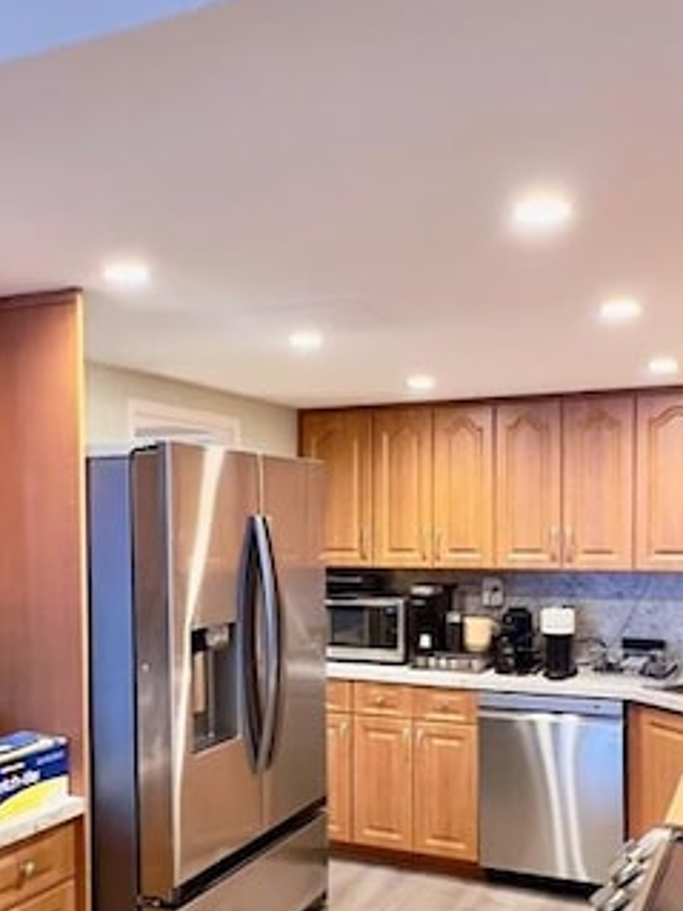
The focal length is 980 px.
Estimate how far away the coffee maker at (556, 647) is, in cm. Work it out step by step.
Edges: (558, 604), (558, 680)
Actual span ≈ 35.9 cm
Apparent span = 680 - 604 = 76 px
Distance = focal length * actual span / apparent span = 980 * 35.9 / 76 = 462.9 cm
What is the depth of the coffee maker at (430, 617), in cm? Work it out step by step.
Edges: (427, 584), (430, 660)
Actual span ≈ 38.3 cm
Apparent span = sqrt((430 - 427)^2 + (660 - 584)^2) = 76 px
Distance = focal length * actual span / apparent span = 980 * 38.3 / 76 = 493.9 cm
